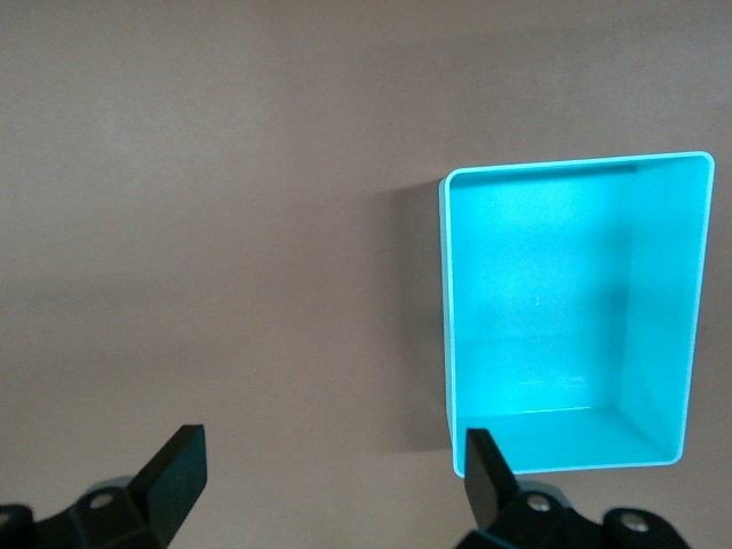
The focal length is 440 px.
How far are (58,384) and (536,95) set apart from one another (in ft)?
2.192

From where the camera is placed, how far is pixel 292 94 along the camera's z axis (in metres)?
0.477

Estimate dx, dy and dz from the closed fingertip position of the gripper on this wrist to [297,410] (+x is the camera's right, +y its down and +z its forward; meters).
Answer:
(-0.079, 0.110, 0.398)

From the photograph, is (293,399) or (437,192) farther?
(293,399)

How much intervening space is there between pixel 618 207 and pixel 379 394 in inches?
14.09

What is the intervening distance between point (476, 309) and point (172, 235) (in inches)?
14.46

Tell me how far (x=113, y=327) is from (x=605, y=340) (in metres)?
0.600

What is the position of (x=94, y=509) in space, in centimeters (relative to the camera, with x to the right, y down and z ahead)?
(-6.4, 5.4, 10.2)

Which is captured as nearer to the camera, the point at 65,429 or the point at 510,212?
the point at 510,212

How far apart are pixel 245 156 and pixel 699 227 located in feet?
1.526

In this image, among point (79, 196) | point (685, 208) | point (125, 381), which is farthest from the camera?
point (125, 381)

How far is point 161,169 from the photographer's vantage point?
49.4 centimetres

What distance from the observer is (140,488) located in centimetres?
11.3

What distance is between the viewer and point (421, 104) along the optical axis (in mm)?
479

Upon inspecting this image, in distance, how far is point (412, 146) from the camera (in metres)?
0.489

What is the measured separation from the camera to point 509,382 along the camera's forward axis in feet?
1.802

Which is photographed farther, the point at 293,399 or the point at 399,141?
the point at 293,399

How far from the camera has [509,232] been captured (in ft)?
1.667

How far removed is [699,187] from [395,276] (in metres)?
0.312

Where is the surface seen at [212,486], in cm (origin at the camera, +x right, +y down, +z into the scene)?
(-20.9, 28.1, 58.8)

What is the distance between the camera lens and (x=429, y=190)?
1.640 feet

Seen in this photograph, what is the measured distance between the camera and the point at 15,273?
52.1 cm

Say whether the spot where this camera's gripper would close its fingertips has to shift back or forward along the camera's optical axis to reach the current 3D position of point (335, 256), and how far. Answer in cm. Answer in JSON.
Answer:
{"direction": "forward", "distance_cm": 35.3}

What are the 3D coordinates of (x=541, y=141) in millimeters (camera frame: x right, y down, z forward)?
(191, -150, 488)

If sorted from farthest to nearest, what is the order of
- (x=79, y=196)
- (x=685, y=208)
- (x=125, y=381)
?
(x=125, y=381) → (x=79, y=196) → (x=685, y=208)

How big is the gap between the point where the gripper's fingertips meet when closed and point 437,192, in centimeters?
38.1

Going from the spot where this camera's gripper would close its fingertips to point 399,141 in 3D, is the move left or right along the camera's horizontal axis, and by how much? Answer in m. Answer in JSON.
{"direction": "right", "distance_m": 0.045}
